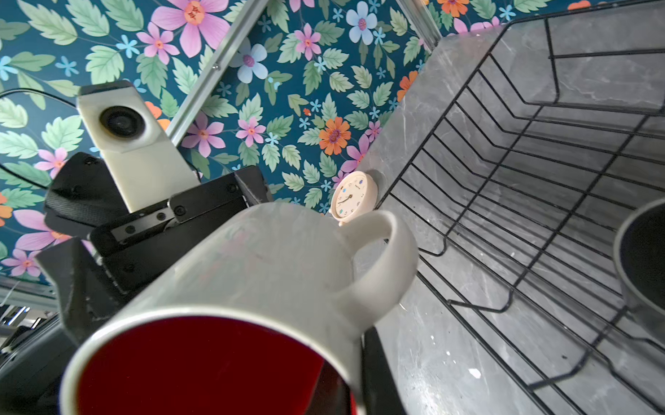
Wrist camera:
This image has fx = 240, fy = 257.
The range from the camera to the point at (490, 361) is 27.3 centimetres.
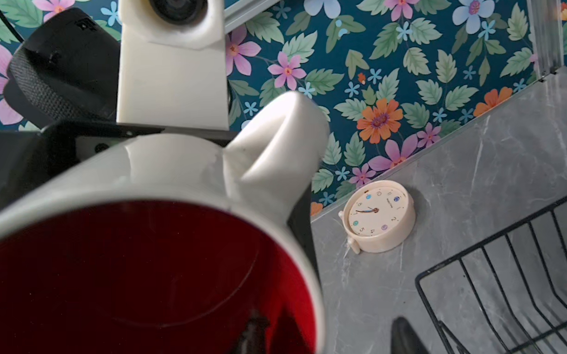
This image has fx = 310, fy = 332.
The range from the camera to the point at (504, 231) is 29.2 centimetres.
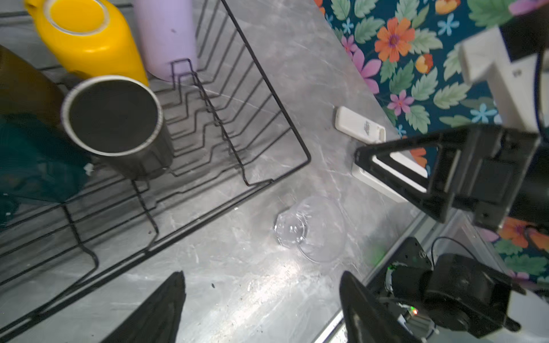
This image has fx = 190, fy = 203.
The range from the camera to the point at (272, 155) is 36.3 centimetres.
